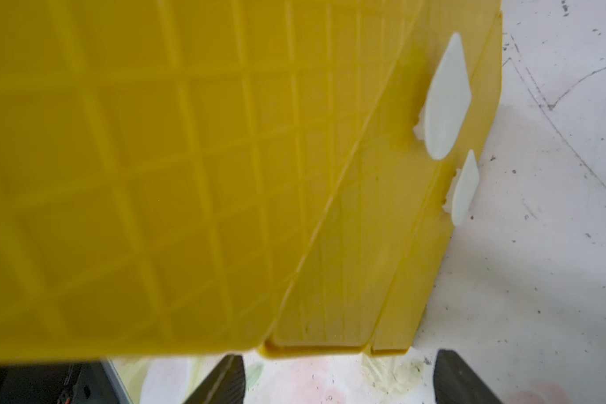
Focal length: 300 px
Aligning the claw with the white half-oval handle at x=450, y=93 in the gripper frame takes 4.1 cm to the right and 7.1 cm up.
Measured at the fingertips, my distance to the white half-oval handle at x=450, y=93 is 9.7 cm.
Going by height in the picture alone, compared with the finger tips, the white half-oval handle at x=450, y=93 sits higher.
